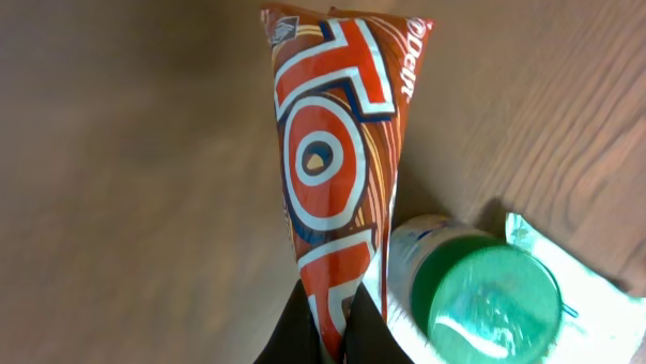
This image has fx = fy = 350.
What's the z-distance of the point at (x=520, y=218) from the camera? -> 23.9 cm
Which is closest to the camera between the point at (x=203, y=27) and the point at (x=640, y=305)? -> the point at (x=203, y=27)
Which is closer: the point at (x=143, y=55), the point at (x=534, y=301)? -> the point at (x=534, y=301)
